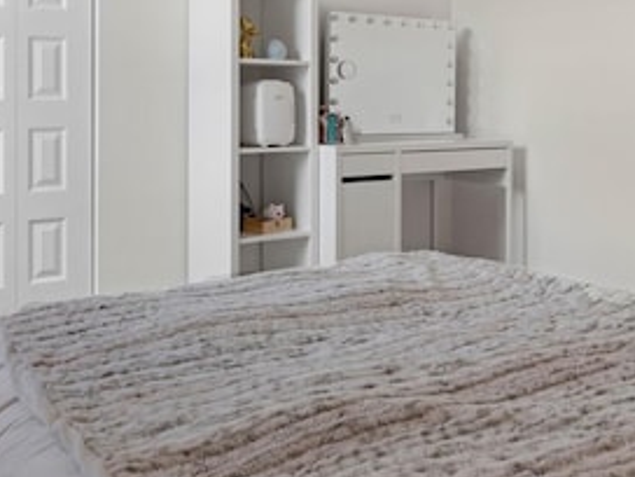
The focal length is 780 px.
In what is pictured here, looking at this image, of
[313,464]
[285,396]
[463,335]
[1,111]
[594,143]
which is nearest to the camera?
[313,464]

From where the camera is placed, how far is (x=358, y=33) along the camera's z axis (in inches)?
142

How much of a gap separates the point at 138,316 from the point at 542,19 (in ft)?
9.39

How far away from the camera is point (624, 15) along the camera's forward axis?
3300 millimetres

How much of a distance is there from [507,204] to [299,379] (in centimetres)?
281

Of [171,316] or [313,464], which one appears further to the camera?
[171,316]

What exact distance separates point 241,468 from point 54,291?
2460 millimetres

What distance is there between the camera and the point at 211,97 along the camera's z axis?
3145mm

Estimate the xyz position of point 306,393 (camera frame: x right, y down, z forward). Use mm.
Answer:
(-16, 197, 1052)

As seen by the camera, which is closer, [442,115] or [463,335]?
[463,335]

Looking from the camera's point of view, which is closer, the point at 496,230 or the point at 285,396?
the point at 285,396

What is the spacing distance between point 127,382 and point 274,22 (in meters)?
2.60

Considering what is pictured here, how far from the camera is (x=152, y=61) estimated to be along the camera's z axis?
3.20 metres

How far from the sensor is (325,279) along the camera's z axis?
1.75 m

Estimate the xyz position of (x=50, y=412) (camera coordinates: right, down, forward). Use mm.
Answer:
(-347, 221, 1029)

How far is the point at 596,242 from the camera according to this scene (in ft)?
11.6

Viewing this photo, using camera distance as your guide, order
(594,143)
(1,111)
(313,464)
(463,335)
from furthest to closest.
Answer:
(594,143) → (1,111) → (463,335) → (313,464)

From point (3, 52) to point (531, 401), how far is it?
252 centimetres

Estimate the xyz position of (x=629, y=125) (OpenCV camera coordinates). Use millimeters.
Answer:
(1306, -487, 3341)

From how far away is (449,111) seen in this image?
3.89 metres

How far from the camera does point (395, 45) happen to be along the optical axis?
12.1ft

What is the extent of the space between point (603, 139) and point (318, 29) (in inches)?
52.6

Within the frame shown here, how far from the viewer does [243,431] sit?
938 mm
